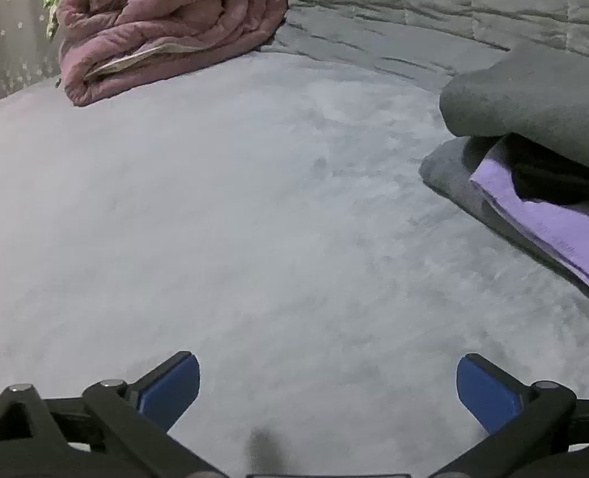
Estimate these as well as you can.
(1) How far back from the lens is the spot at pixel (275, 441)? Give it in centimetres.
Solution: 17.3 centimetres from the camera.
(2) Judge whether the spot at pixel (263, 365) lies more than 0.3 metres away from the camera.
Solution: nope
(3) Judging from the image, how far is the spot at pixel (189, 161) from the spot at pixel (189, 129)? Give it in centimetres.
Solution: Roughly 10.4 centimetres.
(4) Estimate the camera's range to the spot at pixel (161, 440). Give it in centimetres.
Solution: 7.0 centimetres, roughly.
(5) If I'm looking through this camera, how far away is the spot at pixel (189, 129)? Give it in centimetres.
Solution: Close to 51.2 centimetres.
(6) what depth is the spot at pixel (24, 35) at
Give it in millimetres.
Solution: Maybe 1803 millimetres.
